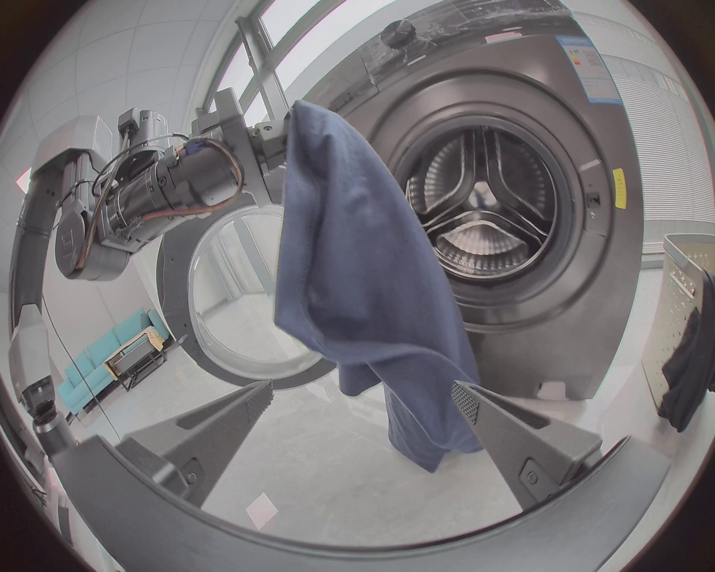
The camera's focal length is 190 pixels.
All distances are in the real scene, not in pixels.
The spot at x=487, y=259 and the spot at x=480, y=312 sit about 28.4 centimetres from each other.
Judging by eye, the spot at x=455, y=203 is 51.8 centimetres from the camera.
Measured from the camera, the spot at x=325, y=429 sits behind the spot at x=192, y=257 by 23.7 centimetres.
